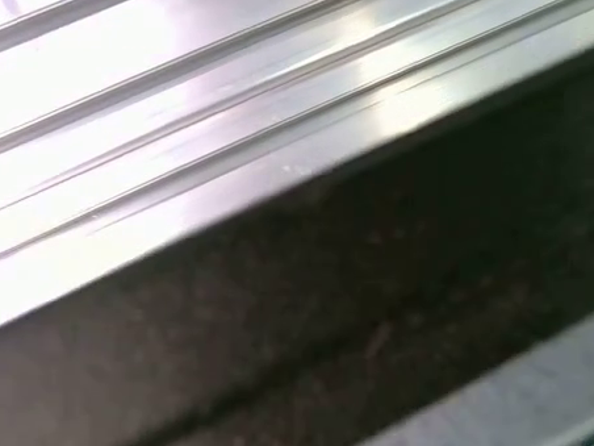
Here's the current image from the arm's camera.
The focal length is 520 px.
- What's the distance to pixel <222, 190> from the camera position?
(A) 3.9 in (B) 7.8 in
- B
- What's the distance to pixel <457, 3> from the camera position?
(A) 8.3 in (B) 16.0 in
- A
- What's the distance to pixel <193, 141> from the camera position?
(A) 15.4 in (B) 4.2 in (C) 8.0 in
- C
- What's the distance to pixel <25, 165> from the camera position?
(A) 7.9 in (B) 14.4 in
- A
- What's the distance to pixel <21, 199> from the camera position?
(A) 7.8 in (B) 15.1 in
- A
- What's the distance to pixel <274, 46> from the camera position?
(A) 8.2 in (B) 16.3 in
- A
